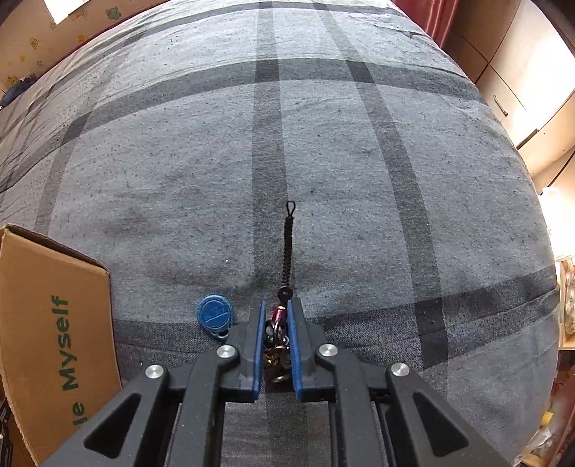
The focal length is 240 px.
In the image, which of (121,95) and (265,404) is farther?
(121,95)

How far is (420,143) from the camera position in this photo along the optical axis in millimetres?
201

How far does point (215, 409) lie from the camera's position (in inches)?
1.88

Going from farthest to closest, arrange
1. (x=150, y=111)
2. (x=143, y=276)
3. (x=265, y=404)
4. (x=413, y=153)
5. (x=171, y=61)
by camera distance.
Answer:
(x=171, y=61), (x=150, y=111), (x=413, y=153), (x=143, y=276), (x=265, y=404)

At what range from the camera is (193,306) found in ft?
0.52

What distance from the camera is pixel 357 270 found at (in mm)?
163

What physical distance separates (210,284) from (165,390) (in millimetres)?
111

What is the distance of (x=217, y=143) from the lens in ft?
0.66

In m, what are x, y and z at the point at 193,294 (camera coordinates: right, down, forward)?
(-0.069, 0.045, 0.161)

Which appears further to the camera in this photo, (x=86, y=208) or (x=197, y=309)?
(x=86, y=208)

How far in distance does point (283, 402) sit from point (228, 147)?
214 mm

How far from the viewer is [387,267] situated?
6.44 inches

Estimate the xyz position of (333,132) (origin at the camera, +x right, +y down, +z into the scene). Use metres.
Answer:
(0.044, -0.094, 0.203)

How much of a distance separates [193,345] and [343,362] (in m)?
0.12

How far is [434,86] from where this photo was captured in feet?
0.77

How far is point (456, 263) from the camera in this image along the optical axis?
0.16 m

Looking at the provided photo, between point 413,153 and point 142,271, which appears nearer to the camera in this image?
point 142,271

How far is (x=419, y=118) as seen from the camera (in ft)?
0.70

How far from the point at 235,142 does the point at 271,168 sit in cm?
4.6

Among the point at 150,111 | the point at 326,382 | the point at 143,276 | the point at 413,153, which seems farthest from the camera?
the point at 150,111

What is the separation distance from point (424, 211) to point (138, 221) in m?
0.25

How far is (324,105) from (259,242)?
15.7 centimetres

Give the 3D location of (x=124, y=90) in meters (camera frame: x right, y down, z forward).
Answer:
(-0.243, -0.223, 0.244)
